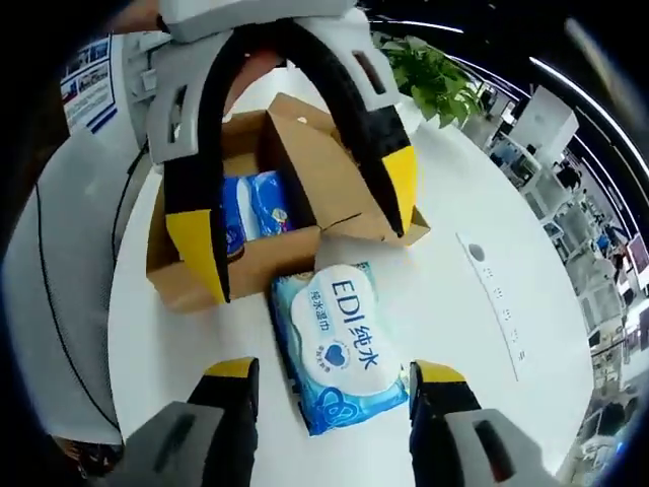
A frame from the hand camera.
<question>Camera distance of the wipes pack at (343, 343), in m? Just the number.</question>
<answer>0.149</answer>
<question>Distance from the wipes pack at (343, 343) to point (231, 159), in m? Just the number.</question>
<answer>0.363</answer>
<question>I need to know which is nearer the camera, the open shoe box at (294, 168) or the bench at (446, 304).</question>
<answer>open shoe box</answer>
<question>what depth is point (244, 145) at
[m] Just the number.</question>
<answer>0.329</answer>
<question>Report the point-to-point distance between the open shoe box at (294, 168) and the bench at (446, 304). [m] Just the number.</question>
<answer>0.257</answer>
<question>I'm trying to tell which is farther from the camera, point (347, 286) or point (339, 246).</question>
<answer>point (339, 246)</answer>
<question>What depth would a depth sensor at the camera report for point (387, 189), in m? Just the number.</question>
<answer>0.097</answer>
<question>distance from point (339, 246) to point (264, 91), in m? Just the number.</question>
<answer>0.750</answer>
